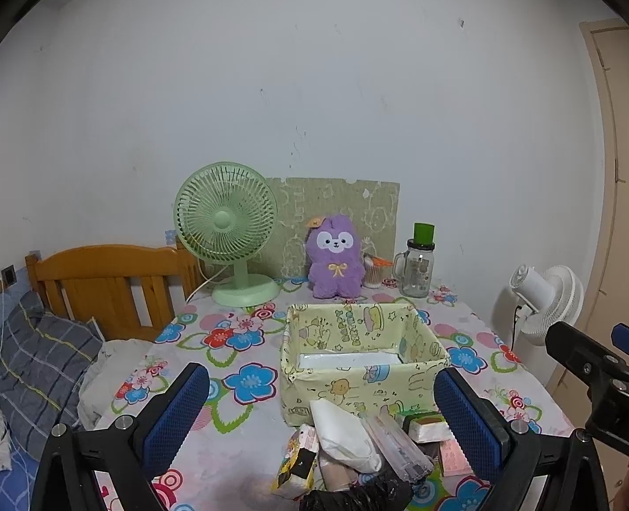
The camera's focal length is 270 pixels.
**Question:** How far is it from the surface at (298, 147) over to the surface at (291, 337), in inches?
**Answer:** 20.8 inches

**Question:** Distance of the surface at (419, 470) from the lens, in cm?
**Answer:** 17.1 centimeters

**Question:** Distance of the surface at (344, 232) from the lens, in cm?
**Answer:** 69.0 centimeters

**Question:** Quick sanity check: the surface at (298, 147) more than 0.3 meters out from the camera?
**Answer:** yep

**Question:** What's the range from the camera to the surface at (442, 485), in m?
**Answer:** 0.186 meters

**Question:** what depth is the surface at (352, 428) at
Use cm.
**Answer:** 23.2 centimeters

